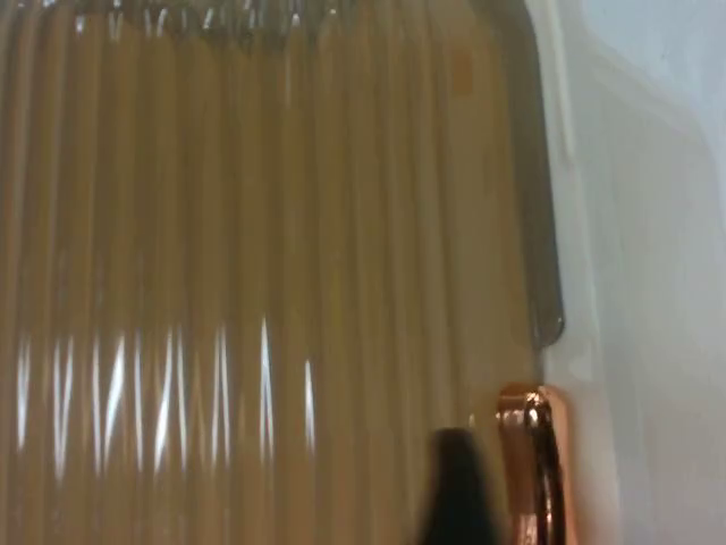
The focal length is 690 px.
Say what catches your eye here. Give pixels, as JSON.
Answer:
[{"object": "amber lid", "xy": [261, 260]}, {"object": "copper-coloured handle", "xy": [537, 464]}]

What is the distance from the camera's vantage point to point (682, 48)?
286mm

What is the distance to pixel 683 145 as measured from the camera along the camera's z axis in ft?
0.844

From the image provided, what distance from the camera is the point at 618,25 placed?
1.015ft

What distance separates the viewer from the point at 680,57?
28.6 cm

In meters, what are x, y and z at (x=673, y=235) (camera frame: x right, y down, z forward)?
(0.099, -0.016, 0.227)

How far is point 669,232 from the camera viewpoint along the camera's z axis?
22.6 centimetres

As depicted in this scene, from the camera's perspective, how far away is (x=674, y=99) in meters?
0.283

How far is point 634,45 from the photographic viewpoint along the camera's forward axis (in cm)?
30.2

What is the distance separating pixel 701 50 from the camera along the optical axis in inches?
10.99
